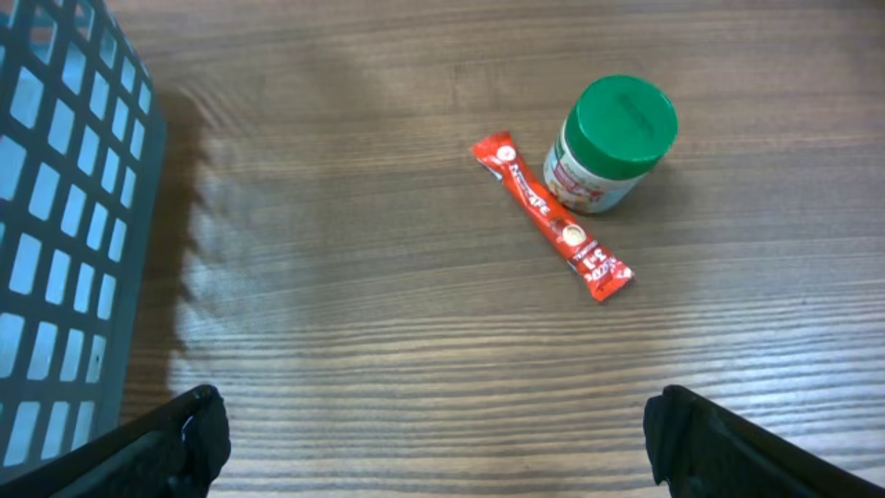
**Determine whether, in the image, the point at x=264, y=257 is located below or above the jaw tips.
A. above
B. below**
A

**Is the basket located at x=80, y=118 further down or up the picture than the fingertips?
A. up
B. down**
A

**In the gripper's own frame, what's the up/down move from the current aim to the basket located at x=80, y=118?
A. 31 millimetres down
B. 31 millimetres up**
B

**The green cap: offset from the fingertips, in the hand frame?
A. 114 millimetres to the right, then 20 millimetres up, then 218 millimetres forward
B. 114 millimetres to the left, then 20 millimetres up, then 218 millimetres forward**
A

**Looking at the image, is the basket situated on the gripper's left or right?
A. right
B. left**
B

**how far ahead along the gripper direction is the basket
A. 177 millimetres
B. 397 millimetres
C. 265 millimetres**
A

